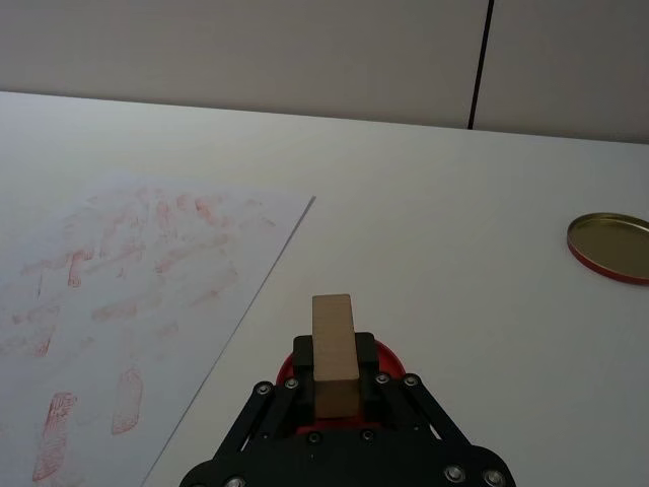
**Question:** i need the depth for the stamp
(Unit: cm) A rough figure will do. Reply in plain English.
**Answer:** The camera is 17 centimetres from the stamp.

